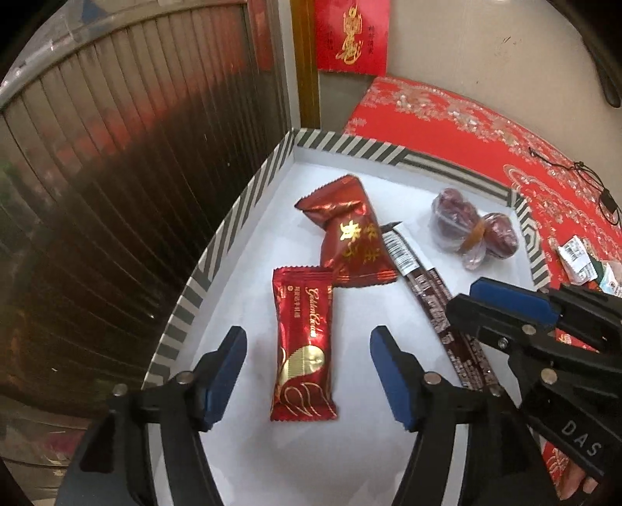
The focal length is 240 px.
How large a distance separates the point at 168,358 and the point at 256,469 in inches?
3.06

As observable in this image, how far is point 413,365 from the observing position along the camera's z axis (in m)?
0.081

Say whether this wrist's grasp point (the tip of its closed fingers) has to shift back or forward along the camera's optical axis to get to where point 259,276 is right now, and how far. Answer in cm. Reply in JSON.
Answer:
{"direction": "forward", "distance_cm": 2.2}

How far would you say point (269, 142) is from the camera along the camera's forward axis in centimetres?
50.1

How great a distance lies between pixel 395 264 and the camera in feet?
0.481

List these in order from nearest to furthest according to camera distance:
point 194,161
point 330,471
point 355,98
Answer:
point 330,471 < point 194,161 < point 355,98

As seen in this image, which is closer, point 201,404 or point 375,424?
point 201,404

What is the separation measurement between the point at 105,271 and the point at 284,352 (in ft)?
0.778

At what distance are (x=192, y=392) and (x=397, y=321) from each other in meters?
0.116

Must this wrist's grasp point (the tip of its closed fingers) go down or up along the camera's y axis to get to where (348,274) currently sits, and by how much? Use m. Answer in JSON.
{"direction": "up", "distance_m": 0.031}

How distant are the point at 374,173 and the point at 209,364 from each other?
190mm

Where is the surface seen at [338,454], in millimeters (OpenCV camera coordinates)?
(17, 100, 99)

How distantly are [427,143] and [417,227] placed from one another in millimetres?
156

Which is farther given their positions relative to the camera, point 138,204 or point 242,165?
point 242,165

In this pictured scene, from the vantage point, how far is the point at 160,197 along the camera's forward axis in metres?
0.259

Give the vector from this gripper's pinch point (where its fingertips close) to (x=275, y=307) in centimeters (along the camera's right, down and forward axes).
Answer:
(-1.9, -1.1, 1.2)

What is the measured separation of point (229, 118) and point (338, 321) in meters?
0.381

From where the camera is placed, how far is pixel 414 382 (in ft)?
0.235

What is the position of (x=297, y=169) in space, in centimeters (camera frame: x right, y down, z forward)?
(-0.9, -8.9, 20.2)

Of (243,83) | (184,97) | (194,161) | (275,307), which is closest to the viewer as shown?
(275,307)

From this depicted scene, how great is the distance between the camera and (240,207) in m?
0.143

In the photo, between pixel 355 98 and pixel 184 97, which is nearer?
pixel 184 97

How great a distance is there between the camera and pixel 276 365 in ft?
0.411

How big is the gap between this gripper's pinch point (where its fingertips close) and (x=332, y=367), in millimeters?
25

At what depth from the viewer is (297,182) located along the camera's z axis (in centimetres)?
19.5

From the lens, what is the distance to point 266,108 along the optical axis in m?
0.431

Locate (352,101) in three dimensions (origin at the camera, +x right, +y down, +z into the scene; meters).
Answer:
(0.123, -0.454, 0.526)
